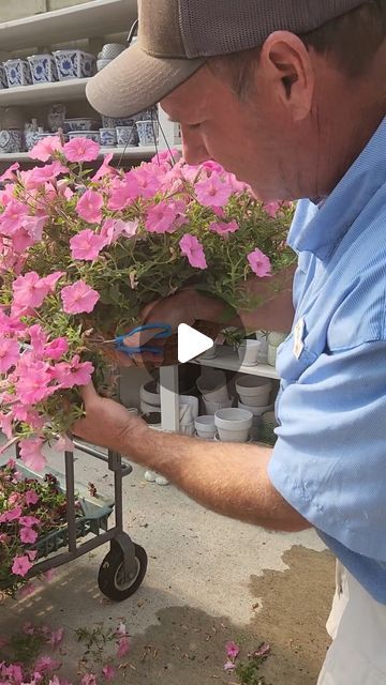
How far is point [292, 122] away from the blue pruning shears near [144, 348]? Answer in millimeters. 396 millimetres
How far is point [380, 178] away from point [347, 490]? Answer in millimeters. 383 millimetres
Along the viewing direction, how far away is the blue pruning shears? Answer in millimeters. 1388 millimetres
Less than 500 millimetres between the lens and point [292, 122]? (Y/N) N
